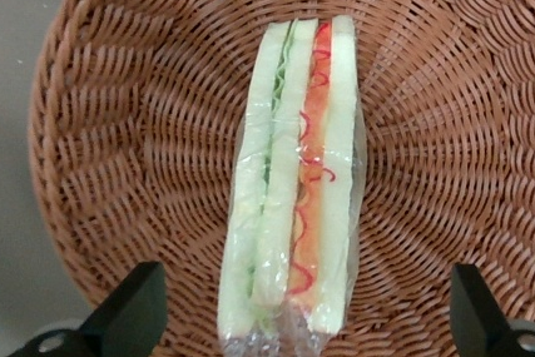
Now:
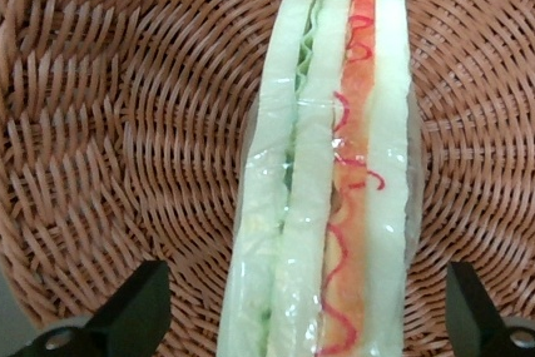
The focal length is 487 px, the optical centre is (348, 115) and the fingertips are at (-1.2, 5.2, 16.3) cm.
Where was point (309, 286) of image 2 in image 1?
[278, 247]
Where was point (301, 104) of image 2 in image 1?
[275, 121]
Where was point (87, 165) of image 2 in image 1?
[116, 171]
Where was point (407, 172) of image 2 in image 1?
[352, 168]
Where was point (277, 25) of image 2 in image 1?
[258, 60]
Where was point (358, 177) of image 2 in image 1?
[316, 172]
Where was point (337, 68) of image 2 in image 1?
[302, 92]
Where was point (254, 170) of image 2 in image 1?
[242, 170]
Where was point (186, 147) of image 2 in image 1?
[193, 153]
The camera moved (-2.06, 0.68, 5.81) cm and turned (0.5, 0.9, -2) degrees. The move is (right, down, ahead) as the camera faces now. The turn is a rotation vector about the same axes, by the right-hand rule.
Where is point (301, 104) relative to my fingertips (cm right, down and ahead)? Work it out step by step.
Same point in image 1: (275, 121)
Lens distortion: small
Corrected for the turn = (275, 121) rotated by (-0.5, -0.9, 2) degrees = (267, 123)
Disparity in x = 267 − 301 = -34 px
Pixels from centre = 267 − 348 = -81 px
Depth = (focal length × move right − pixels from centre × move ahead) ÷ disparity = (487 × (-2.06) − (-81) × 5.81) ÷ (-34) = (-1003.22 − (-470.61)) ÷ (-34) = -532.61 ÷ (-34) = 15.7 cm
Right of the camera = (x − centre x) × depth ÷ focal length = (301 − 348) × 15.7 ÷ 487 = -1.5 cm
Down from the camera = (y − centre y) × depth ÷ focal length = (104 − 115) × 15.7 ÷ 487 = -0.4 cm
Offset = (right, down, depth) − fingertips = (-1.5, -0.4, 15.7) − (-1.2, 5.2, 16.3) = (-0.3, -5.6, -0.6) cm
Between the fingers? no
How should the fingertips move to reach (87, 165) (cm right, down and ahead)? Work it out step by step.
Same point in image 1: (116, 171)
Lens distortion: small, but the parallax is too slight for a reliable depth
Depth ≈ 22.5 cm
Right of the camera = (x − centre x) × depth ÷ focal length = (87 − 348) × 22.5 ÷ 487 = -12.1 cm
Down from the camera = (y − centre y) × depth ÷ focal length = (165 − 115) × 22.5 ÷ 487 = 2.3 cm
Offset = (right, down, depth) − fingertips = (-12.1, 2.3, 22.5) − (-1.2, 5.2, 16.3) = (-10.9, -2.9, 6.2) cm
Between the fingers? no
